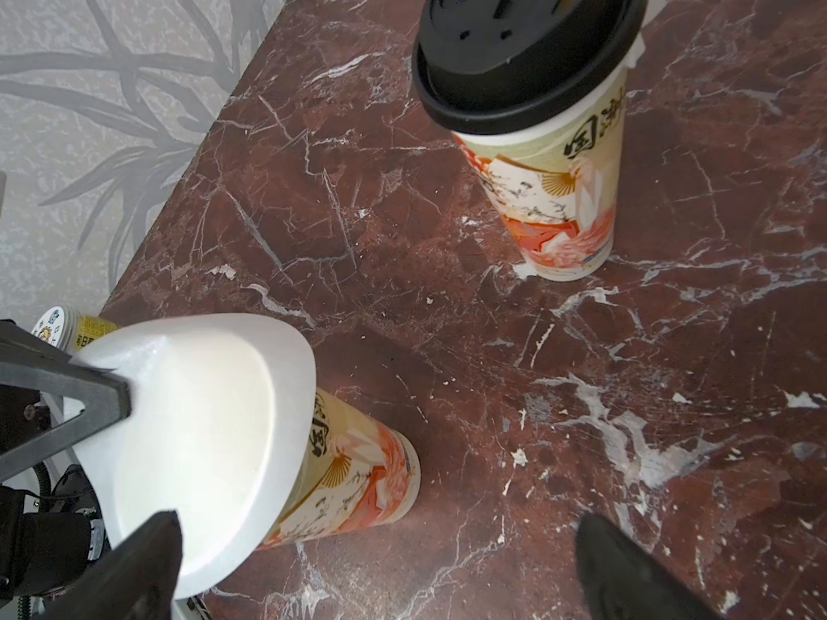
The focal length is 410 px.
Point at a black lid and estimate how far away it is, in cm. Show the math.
Pixel: (532, 16)
Endpoints: (419, 30), (638, 30)
Size in pixels = 638 - 419 = 219 px
Actual size ≈ 7.9 cm
Distance from the camera = focal length * actual size / size in pixels = 410 * 7.9 / 219 = 14.8 cm
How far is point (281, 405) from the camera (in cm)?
15.8
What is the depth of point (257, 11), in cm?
71.8
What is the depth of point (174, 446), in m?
0.16
